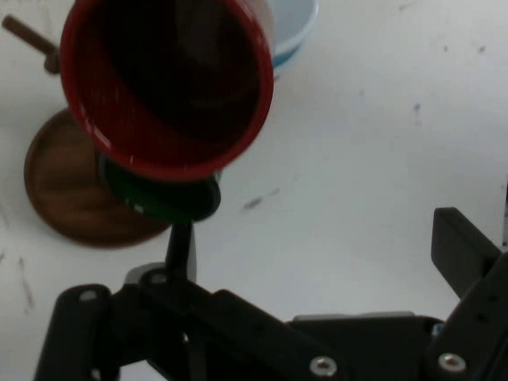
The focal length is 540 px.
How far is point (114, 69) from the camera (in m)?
0.292
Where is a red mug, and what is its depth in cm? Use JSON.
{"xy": [166, 63], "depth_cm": 31.9}
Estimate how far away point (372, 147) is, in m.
0.546
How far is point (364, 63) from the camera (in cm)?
59.9
